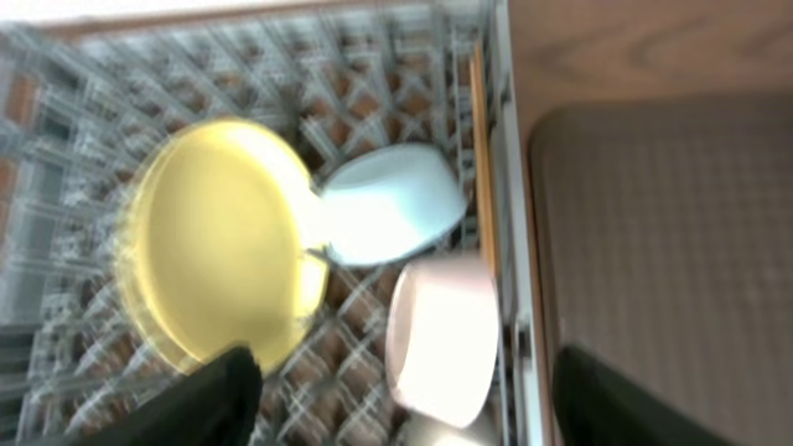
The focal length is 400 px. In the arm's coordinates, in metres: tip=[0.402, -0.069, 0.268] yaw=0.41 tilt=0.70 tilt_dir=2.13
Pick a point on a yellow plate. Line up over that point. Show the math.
Yellow plate: at (224, 242)
Spot straight below the gripper: (429, 338)
Gap right in the image: about -0.153 m
Gap up in the image: about 0.067 m
Image right, in the arm's axes = (cos(yaw), sin(yaw)) = (cos(0.41), sin(0.41)) = (0.917, 0.399)
Image up, in the arm's axes = (-sin(yaw), cos(yaw)) = (-0.399, 0.917)
Move = gap right * image right + gap up * image up = -0.153 * (0.917, 0.399) + 0.067 * (-0.399, 0.917) = (-0.167, 0.000) m
Target = tip + move = (0.402, -0.069) + (-0.167, 0.000) = (0.235, -0.069) m
Length of the move = sqrt((-0.167)^2 + 0.000^2) = 0.167 m
Lined up to begin with (within 0.02 m)? 0.167 >= 0.02, so no
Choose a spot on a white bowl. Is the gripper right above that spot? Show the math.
White bowl: at (446, 335)
Spot straight below the gripper: (429, 338)
Gap right in the image: about 0.011 m
Gap up in the image: about 0.002 m
Image right, in the arm's axes = (cos(yaw), sin(yaw)) = (cos(0.41), sin(0.41)) = (0.917, 0.399)
Image up, in the arm's axes = (-sin(yaw), cos(yaw)) = (-0.399, 0.917)
Move = gap right * image right + gap up * image up = 0.011 * (0.917, 0.399) + 0.002 * (-0.399, 0.917) = (0.009, 0.006) m
Target = tip + move = (0.402, -0.069) + (0.009, 0.006) = (0.411, -0.063) m
Length of the move = sqrt(0.009^2 + 0.006^2) = 0.011 m
Lined up (within 0.02 m)? 0.011 < 0.02, so yes
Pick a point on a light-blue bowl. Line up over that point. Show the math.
Light-blue bowl: at (390, 205)
Spot straight below the gripper: (429, 338)
Gap right in the image: about -0.025 m
Gap up in the image: about 0.087 m
Image right, in the arm's axes = (cos(yaw), sin(yaw)) = (cos(0.41), sin(0.41)) = (0.917, 0.399)
Image up, in the arm's axes = (-sin(yaw), cos(yaw)) = (-0.399, 0.917)
Move = gap right * image right + gap up * image up = -0.025 * (0.917, 0.399) + 0.087 * (-0.399, 0.917) = (-0.058, 0.070) m
Target = tip + move = (0.402, -0.069) + (-0.058, 0.070) = (0.344, 0.001) m
Length of the move = sqrt((-0.058)^2 + 0.070^2) = 0.091 m
Lined up to begin with (within 0.02 m)? 0.091 >= 0.02, so no
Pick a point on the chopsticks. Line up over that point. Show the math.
Chopsticks: at (480, 149)
Spot straight below the gripper: (429, 338)
Gap right in the image: about 0.040 m
Gap up in the image: about 0.150 m
Image right, in the arm's axes = (cos(yaw), sin(yaw)) = (cos(0.41), sin(0.41)) = (0.917, 0.399)
Image up, in the arm's axes = (-sin(yaw), cos(yaw)) = (-0.399, 0.917)
Move = gap right * image right + gap up * image up = 0.040 * (0.917, 0.399) + 0.150 * (-0.399, 0.917) = (-0.023, 0.154) m
Target = tip + move = (0.402, -0.069) + (-0.023, 0.154) = (0.379, 0.085) m
Length of the move = sqrt((-0.023)^2 + 0.154^2) = 0.156 m
Lined up to begin with (within 0.02 m)? 0.156 >= 0.02, so no
